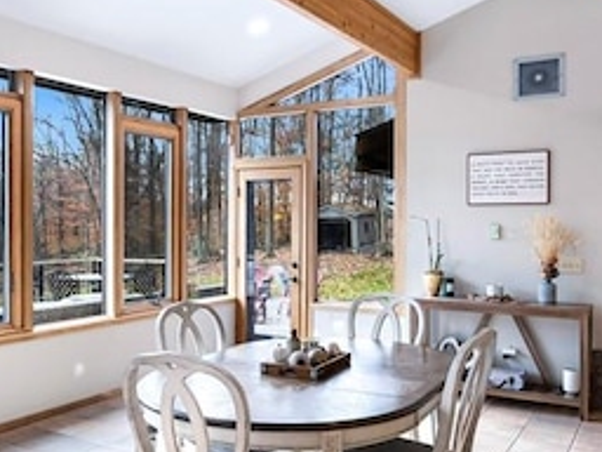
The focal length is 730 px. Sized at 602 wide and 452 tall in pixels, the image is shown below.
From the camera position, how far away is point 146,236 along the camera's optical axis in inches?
236

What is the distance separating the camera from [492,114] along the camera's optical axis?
5759 millimetres

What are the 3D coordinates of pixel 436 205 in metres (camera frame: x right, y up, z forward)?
(1.07, 0.16, 5.96)

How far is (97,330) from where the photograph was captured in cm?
525

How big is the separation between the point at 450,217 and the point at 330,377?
316 cm

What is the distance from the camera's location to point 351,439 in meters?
2.42

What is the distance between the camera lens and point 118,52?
213 inches

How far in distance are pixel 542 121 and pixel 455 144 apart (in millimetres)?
665

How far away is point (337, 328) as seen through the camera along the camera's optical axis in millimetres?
6429

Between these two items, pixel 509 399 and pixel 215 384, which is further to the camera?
pixel 509 399

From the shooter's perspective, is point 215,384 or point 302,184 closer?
point 215,384

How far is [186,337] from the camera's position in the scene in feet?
12.5

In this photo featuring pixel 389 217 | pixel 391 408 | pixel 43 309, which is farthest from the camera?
pixel 389 217

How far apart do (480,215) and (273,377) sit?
128 inches

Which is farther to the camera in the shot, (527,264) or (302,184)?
(302,184)

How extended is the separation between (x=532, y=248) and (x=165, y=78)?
3.18 m

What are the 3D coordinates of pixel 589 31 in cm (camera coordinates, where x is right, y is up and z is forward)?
(205, 140, 542)

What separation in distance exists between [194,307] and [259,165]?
3297mm

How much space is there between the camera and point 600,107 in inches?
212

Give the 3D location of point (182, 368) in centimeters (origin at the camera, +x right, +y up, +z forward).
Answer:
(-38, -44, 226)

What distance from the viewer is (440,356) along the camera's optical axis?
348 cm

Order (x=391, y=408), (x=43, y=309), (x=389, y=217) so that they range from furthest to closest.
(x=389, y=217) → (x=43, y=309) → (x=391, y=408)

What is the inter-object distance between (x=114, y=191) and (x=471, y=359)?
354cm
